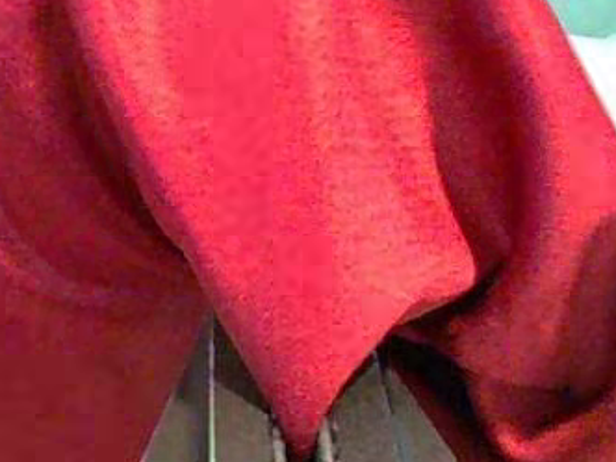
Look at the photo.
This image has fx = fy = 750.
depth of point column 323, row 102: 8.1 cm
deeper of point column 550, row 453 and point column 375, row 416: point column 550, row 453
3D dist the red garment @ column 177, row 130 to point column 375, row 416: 3.6 cm
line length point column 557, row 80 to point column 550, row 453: 4.7 cm
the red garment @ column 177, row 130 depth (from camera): 7.8 cm
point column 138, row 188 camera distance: 8.6 cm
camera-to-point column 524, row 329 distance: 9.2 cm
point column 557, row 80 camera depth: 8.6 cm
